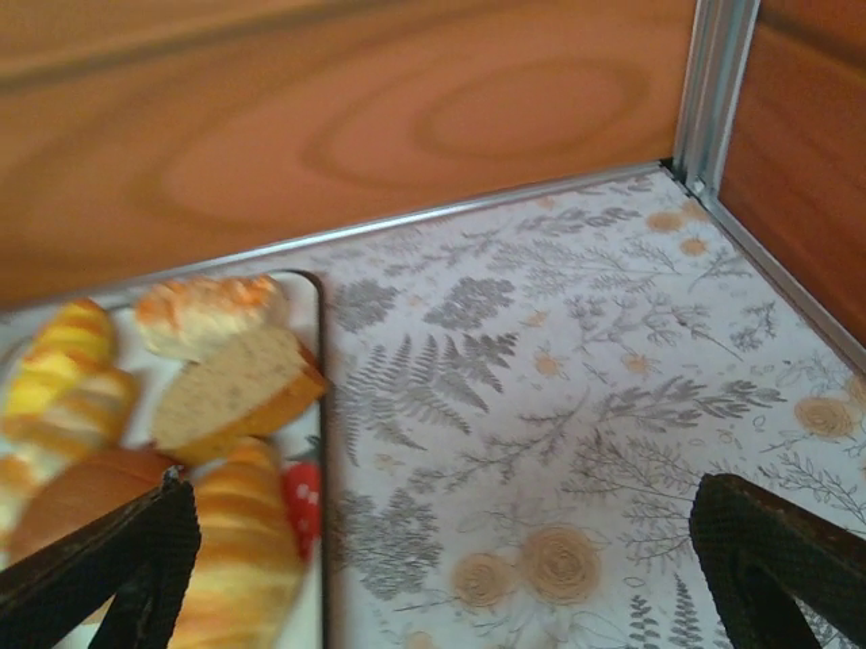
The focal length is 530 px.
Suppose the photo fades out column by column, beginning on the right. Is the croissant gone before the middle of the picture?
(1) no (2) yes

1

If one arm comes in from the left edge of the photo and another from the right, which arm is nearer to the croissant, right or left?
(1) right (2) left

2

